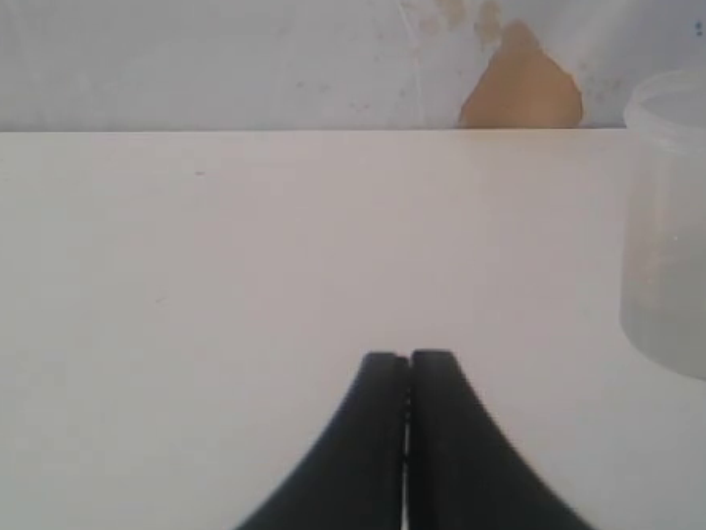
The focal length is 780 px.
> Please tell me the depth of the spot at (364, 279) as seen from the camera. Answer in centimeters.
50.4 centimeters
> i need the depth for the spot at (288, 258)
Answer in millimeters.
530 millimeters
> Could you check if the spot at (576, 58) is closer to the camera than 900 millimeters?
Yep
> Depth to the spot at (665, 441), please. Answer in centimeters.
37.0 centimeters
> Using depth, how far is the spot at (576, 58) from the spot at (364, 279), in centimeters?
30.3 centimeters
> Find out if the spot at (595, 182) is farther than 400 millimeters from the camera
Yep
